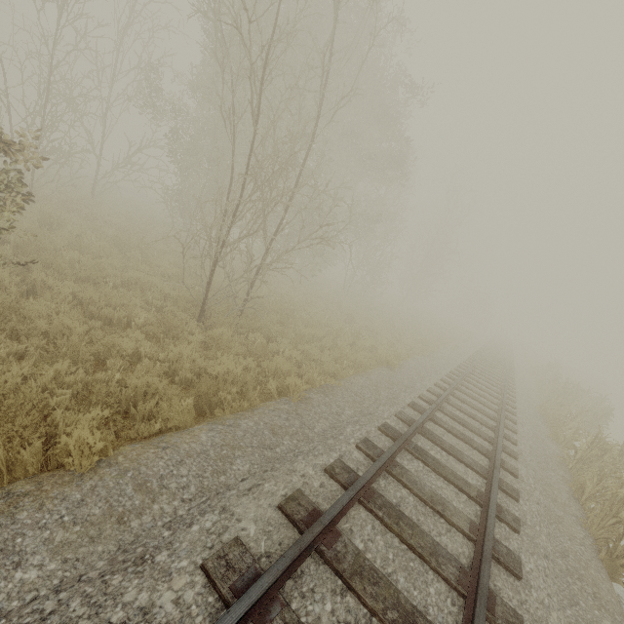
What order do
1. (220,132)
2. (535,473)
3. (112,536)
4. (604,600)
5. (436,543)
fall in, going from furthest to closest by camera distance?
1. (220,132)
2. (535,473)
3. (604,600)
4. (436,543)
5. (112,536)

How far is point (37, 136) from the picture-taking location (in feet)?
19.9

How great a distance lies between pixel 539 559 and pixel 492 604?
5.76 feet

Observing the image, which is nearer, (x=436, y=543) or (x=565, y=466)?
(x=436, y=543)

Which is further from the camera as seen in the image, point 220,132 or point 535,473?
point 220,132

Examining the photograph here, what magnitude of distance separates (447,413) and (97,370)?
7760 millimetres

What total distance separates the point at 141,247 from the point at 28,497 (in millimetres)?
10444

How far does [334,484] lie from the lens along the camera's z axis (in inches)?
161

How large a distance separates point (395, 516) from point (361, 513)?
468mm

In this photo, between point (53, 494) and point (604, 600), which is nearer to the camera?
point (53, 494)

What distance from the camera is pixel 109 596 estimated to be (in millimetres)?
2189

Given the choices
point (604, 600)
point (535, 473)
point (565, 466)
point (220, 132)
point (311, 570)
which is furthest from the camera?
point (220, 132)

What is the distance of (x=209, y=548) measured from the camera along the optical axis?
2.74m

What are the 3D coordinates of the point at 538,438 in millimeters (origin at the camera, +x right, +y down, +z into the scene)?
(7215, 4018, 9930)

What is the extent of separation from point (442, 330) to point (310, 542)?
87.6 ft

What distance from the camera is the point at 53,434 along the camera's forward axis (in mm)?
3750

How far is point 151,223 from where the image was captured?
53.4 feet

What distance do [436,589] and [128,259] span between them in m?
12.3

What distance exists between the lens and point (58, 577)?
89.6 inches

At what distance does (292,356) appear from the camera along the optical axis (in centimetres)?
835

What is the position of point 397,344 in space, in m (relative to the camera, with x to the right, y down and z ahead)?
(3.83, 1.47, 14.01)

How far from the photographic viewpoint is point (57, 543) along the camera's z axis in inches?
96.7
